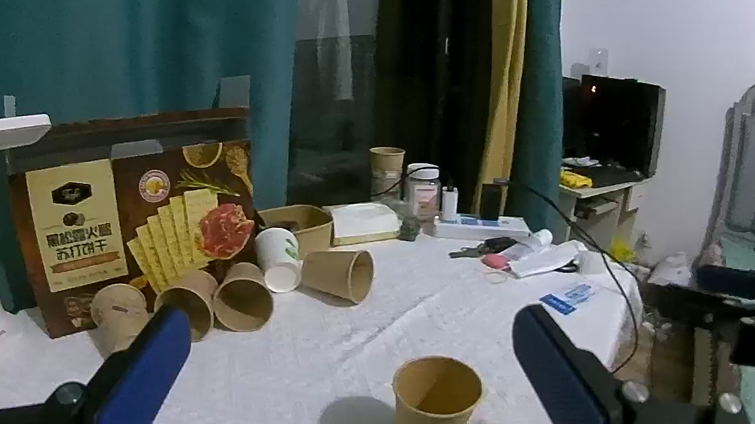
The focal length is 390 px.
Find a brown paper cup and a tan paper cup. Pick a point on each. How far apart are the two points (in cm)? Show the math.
Brown paper cup: at (338, 273), depth ≈ 51.3 cm
Tan paper cup: at (438, 392), depth ≈ 30.9 cm
Offset in the image plane ≈ 11.5 cm
Depth offset = 51.3 - 30.9 = 20.4 cm
Distance = √(offset in the image plane² + depth offset²) = √(11.5² + 20.4²) = 23.4 cm
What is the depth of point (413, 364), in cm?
30.2
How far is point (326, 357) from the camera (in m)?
0.419
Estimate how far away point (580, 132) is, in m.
1.679
